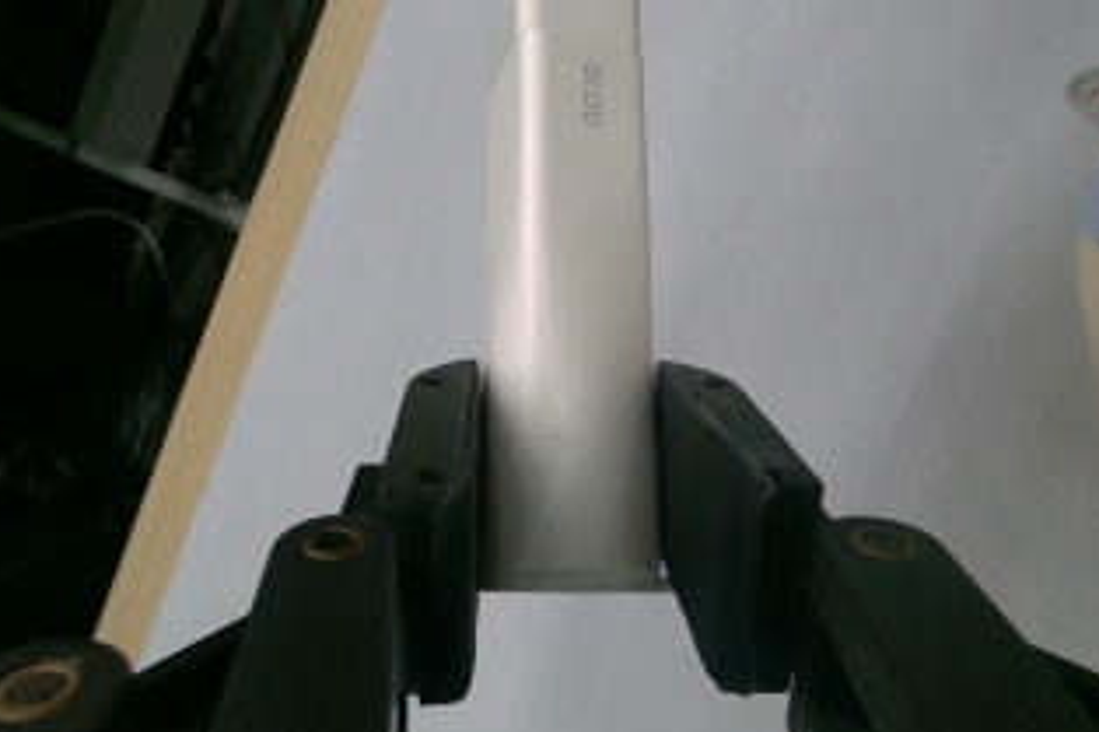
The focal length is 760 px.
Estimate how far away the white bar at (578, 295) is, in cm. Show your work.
True size ≈ 1.9 cm
Edges: (495, 295), (649, 295)
Apparent size = 649 - 495 = 154 px
Depth = focal length × true size / apparent size = 760 × 1.9 / 154 = 9.4 cm
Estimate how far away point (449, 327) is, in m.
0.316
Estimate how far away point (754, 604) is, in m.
0.070
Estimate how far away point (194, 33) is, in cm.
146.9
